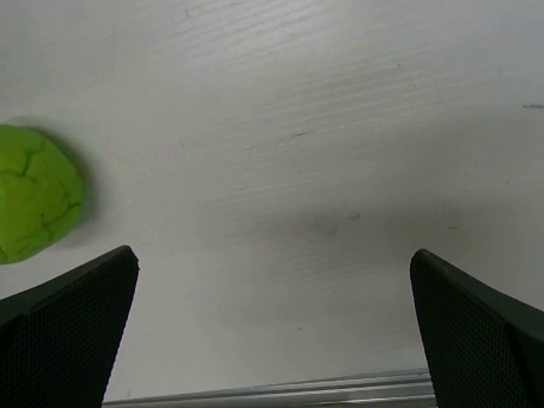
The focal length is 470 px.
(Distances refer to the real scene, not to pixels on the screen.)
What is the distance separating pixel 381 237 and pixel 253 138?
0.085 metres

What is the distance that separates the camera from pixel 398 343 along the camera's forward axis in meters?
0.269

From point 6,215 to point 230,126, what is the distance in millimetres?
111

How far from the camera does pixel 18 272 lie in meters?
0.300

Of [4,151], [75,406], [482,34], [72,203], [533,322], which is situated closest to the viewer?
[533,322]

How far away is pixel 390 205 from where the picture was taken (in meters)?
0.237

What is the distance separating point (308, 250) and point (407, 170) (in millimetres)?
69

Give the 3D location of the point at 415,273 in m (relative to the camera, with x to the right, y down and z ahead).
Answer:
(0.045, 0.022, 0.144)

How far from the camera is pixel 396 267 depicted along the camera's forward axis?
250 mm

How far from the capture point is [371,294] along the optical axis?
259 millimetres

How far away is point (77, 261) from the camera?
0.288 metres

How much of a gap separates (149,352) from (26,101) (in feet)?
0.557

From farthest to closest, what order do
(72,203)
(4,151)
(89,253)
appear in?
1. (89,253)
2. (72,203)
3. (4,151)

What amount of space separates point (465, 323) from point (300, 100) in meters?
0.148

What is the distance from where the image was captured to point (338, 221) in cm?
24.5

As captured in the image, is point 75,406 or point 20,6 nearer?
point 75,406

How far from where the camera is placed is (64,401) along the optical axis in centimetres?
10.7

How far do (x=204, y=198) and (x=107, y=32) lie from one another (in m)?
0.095

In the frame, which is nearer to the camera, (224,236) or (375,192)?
(375,192)

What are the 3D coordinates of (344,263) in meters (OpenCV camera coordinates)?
(0.040, 0.033, 0.255)

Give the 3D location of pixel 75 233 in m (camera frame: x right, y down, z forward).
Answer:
(-0.116, 0.017, 0.279)

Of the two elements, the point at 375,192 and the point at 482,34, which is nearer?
the point at 482,34

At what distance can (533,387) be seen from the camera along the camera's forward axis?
2.83 inches
